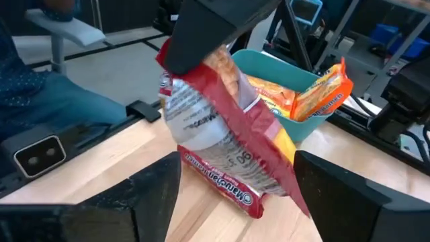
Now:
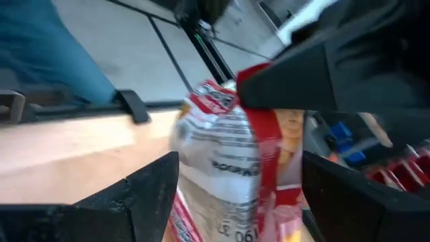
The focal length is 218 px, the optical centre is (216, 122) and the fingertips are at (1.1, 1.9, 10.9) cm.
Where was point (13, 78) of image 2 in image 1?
[46, 129]
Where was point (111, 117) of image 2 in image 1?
[130, 126]
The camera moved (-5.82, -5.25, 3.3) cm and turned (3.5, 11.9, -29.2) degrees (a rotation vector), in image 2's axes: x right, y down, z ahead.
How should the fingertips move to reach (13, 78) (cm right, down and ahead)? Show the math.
Match in image 1: (46, 129)
Lens distortion: small
Without the rotation = (46, 129) rotated by (-3.5, -11.9, 29.2) degrees = (-18, 31)
Disparity in y = 31 - 78 = -47 px
Pixels from centre = 31 - 122 = -91 px
Depth = (focal length · move down - pixels from centre · move ahead) / disparity = (218 · (-5.25) - (-91) · 3.3) / (-47) = (-1144.5 - (-300.3)) / (-47) = -844.2 / (-47) = 18.0 cm
Right of the camera ≈ -17.0 cm
Down from the camera ≈ -3.6 cm
From the fingertips = (right, down, depth) - fingertips = (-17.0, -3.6, 18.0) - (1.1, 1.9, 10.9) = (-18.1, -5.5, 7.1) cm
Between the fingers? no
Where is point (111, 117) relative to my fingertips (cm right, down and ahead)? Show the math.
Match in image 1: (130, 126)
Lens distortion: small
Without the rotation = (130, 126) rotated by (-3.5, -11.9, 29.2) degrees = (81, 81)
Disparity in y = 81 - 117 = -36 px
Pixels from centre = 81 - 122 = -41 px
Depth = (focal length · move down - pixels from centre · move ahead) / disparity = (218 · (-5.25) - (-41) · 3.3) / (-36) = (-1144.5 - (-135.3)) / (-36) = -1009.2 / (-36) = 28.0 cm
Right of the camera = (x - centre x) · depth / focal length = (111 - 216) · 28.0 / 218 = -13.5 cm
Down from the camera = (y - centre y) · depth / focal length = (117 - 122) · 28.0 / 218 = -0.6 cm
From the fingertips = (right, down, depth) - fingertips = (-13.5, -0.6, 28.0) - (1.1, 1.9, 10.9) = (-14.6, -2.5, 17.1) cm
Between the fingers? no
